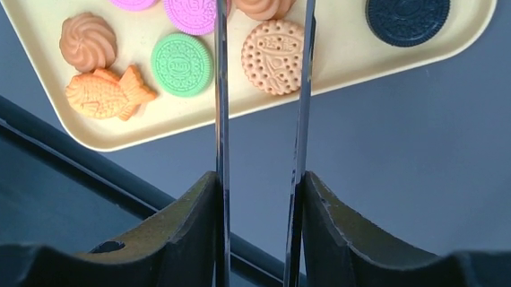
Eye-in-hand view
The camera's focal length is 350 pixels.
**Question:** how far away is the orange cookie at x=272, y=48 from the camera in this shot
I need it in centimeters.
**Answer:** 22.6 cm.

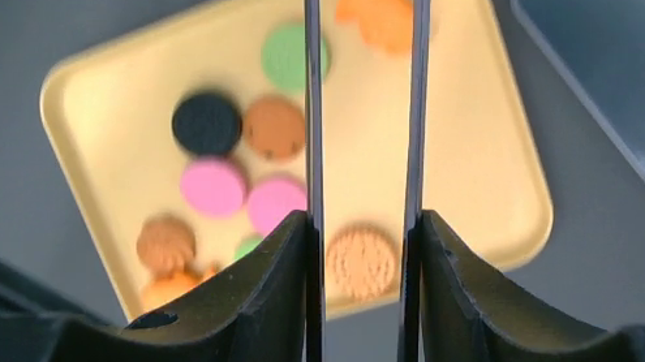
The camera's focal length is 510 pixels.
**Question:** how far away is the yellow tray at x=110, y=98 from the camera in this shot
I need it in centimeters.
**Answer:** 34.9 cm.

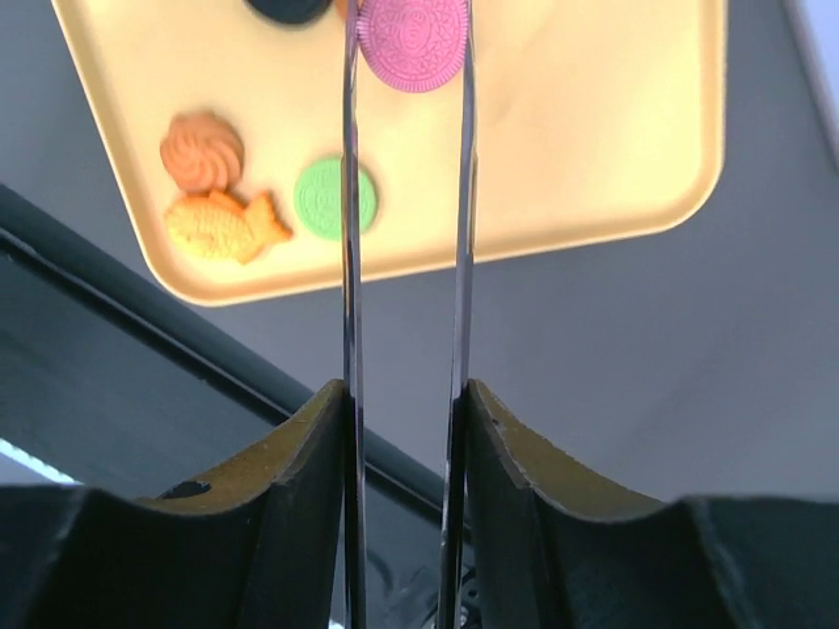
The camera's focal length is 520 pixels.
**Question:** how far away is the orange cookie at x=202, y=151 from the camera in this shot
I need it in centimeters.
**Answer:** 25.7 cm.

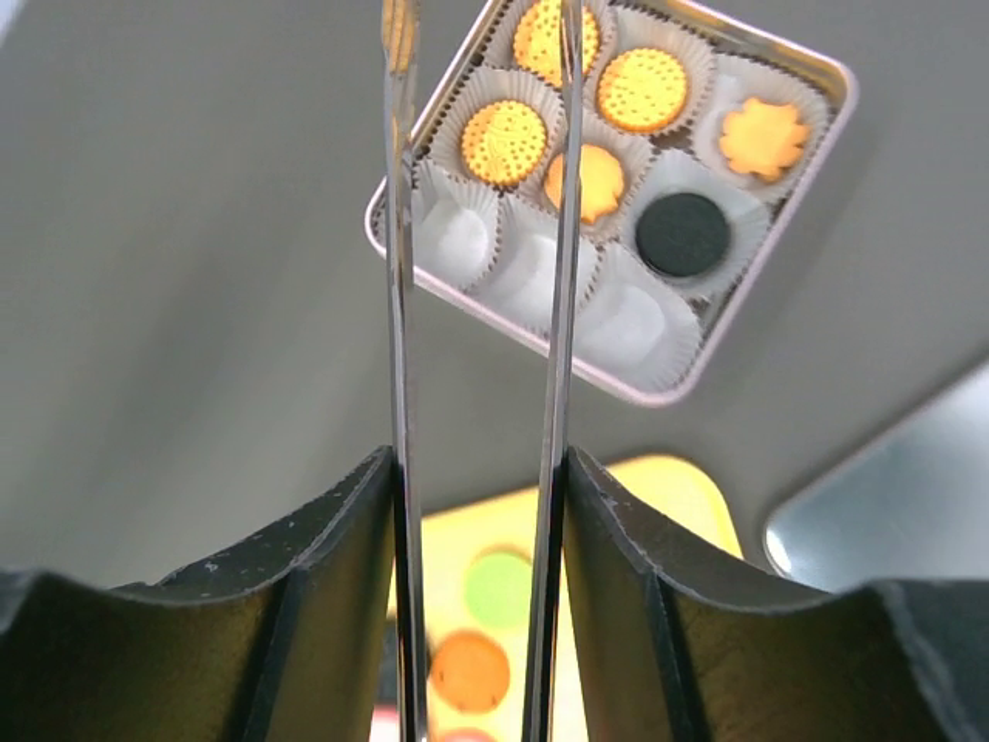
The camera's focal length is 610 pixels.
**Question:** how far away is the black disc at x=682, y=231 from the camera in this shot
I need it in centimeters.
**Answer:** 31.9 cm.

